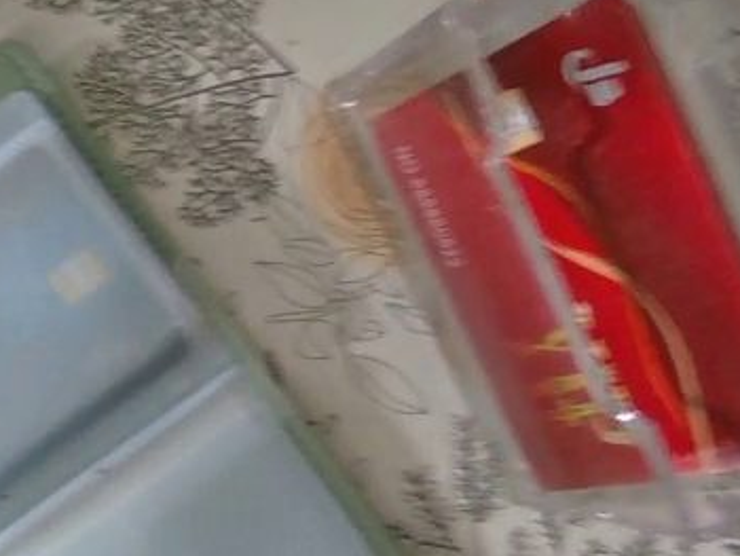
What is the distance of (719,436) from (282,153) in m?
0.10

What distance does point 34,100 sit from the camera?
16.9 centimetres

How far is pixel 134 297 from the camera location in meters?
0.17

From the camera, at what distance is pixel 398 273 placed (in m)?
0.18

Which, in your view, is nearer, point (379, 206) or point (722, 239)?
point (722, 239)

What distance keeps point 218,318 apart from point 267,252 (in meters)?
0.02

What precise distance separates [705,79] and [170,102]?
0.10m

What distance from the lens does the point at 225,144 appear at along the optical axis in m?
0.18

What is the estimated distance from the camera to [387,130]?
0.17m

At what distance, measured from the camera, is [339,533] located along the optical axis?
0.18 m

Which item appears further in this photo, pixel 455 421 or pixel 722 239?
pixel 455 421

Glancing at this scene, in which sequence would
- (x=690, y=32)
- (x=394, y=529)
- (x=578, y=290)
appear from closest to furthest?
1. (x=690, y=32)
2. (x=578, y=290)
3. (x=394, y=529)

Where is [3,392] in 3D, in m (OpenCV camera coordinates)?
(-0.076, 0.024, 0.163)

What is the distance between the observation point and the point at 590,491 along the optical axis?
6.83 inches

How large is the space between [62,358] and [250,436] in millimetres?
43

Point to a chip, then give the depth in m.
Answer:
(79, 278), 0.164 m

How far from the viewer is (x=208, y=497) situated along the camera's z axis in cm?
17.3

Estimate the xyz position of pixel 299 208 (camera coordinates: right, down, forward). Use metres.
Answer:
(-0.016, -0.015, 0.181)
